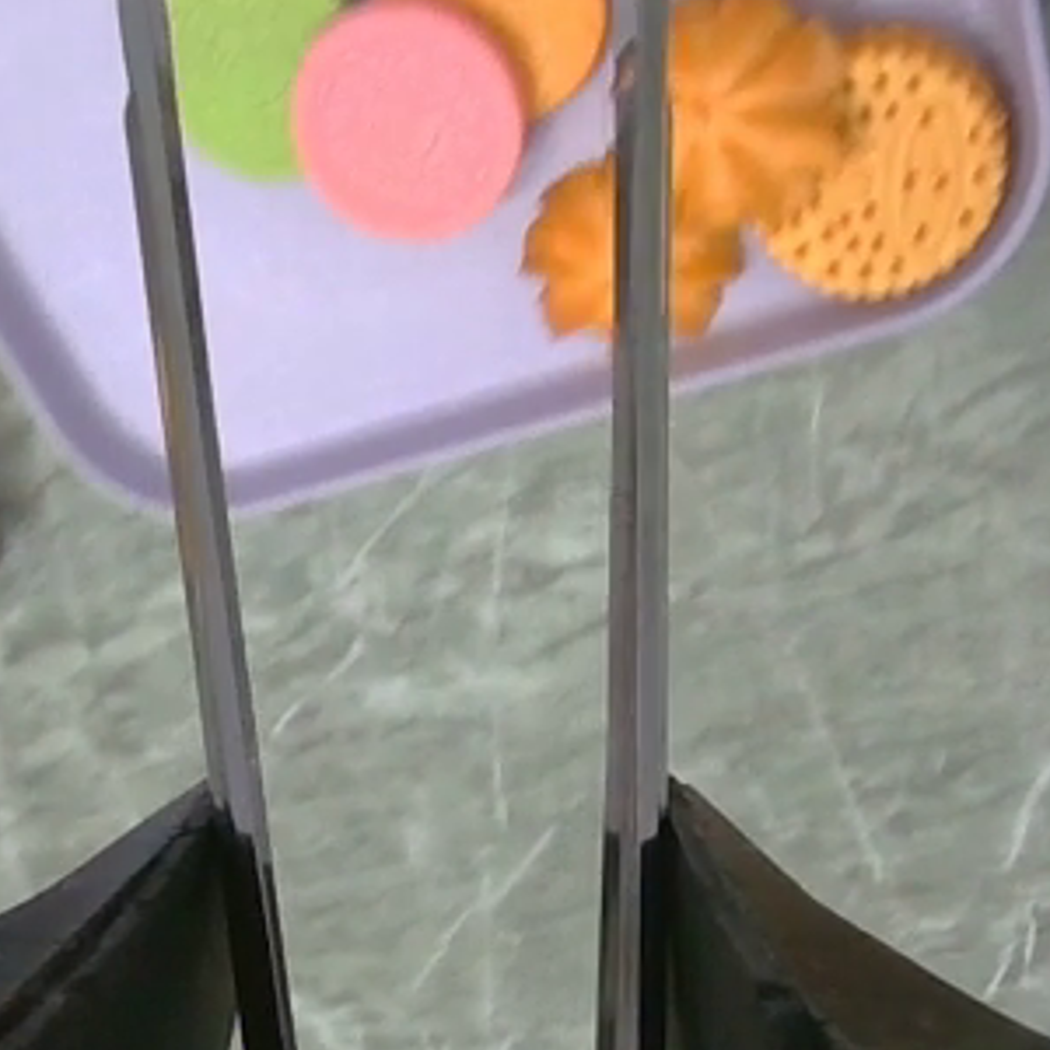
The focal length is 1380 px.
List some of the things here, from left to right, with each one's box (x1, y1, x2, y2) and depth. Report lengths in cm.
- orange waffle-textured disc: [522, 154, 742, 336]; 27.2 cm
- orange waffle-textured disc: [766, 28, 1008, 301]; 25.2 cm

